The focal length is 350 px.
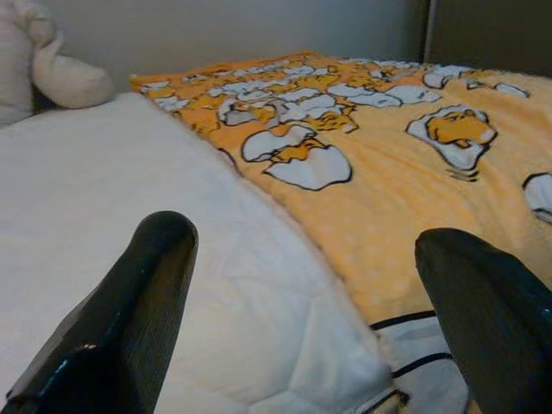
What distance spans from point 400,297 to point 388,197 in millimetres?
139

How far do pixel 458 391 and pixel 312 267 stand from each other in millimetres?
177

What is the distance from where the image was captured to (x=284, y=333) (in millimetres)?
305

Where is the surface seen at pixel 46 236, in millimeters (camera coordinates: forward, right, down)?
(449, -300, 37)

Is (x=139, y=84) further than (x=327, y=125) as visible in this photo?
Yes

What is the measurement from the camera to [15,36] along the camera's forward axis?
928 millimetres

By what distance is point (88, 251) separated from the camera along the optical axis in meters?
0.41

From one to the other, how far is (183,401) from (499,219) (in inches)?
14.23

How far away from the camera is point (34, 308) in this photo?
34.2 cm

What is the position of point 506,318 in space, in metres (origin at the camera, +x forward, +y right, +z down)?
(0.066, 0.044, 0.021)

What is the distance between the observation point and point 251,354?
0.29 metres

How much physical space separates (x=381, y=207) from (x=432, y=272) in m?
0.32

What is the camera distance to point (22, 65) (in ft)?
3.12

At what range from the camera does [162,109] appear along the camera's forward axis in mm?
906

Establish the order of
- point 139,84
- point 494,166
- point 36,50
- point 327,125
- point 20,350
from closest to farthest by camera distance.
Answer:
point 20,350 → point 494,166 → point 327,125 → point 36,50 → point 139,84

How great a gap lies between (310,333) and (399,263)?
0.11 m

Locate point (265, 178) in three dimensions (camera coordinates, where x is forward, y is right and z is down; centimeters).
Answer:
(49.9, -1.9, -4.2)

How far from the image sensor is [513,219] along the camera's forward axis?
384 millimetres

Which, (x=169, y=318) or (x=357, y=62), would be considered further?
(x=357, y=62)

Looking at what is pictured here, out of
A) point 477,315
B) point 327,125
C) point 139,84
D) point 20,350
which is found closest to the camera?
point 477,315

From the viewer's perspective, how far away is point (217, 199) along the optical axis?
486 millimetres

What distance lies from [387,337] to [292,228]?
156 millimetres
